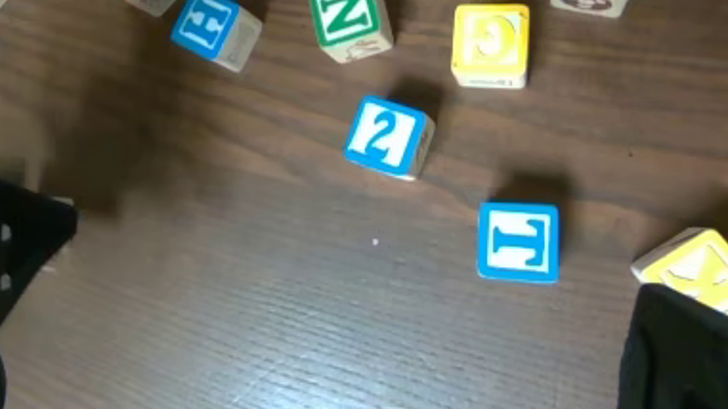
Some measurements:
The blue-edged cube at (518, 226) sits, compared with the blue-faced cube at (390, 127), to the right in the photo.
Direction to move the gripper sideways, toward the yellow cube at (493, 25): right.
The vertical direction in the picture that takes the blue-edged cube at (518, 226) to the blue-faced cube at (390, 127) is up.
For the yellow cube at (493, 25) versus the blue-edged cube at (518, 226) in the camera frame, the vertical direction is up.
